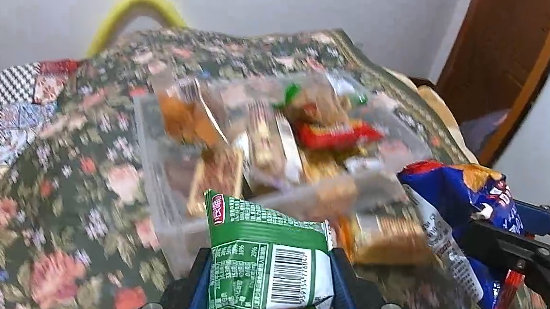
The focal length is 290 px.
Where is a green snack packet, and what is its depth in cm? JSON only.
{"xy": [268, 254], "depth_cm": 10.2}
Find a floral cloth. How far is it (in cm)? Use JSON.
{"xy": [51, 254], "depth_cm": 20.4}
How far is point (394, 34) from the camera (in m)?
1.672
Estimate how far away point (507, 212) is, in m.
0.124
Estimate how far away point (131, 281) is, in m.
0.212
